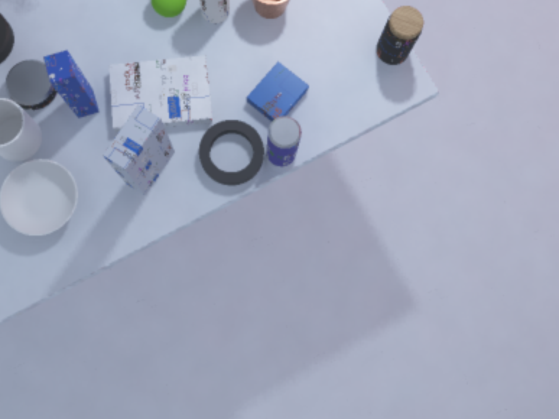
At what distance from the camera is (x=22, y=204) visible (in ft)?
3.863

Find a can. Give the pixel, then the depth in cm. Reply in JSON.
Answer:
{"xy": [283, 140], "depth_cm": 108.3}

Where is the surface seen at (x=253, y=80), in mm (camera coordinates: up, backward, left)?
(234, -1238, 47)

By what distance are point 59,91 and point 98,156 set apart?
0.525 feet

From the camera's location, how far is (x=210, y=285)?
5.975ft

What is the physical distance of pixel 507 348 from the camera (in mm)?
1827

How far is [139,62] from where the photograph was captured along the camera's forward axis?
1209 mm

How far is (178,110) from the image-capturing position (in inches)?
47.12

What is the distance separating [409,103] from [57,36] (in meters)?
0.652

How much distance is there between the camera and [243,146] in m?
1.216

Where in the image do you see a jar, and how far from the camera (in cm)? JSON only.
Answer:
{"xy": [399, 35], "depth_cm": 113.3}

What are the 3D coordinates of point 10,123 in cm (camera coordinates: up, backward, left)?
(15.1, -120.1, 47.3)

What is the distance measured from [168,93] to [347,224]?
2.626 ft

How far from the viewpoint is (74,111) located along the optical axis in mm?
1176

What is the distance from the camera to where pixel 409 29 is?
44.52 inches
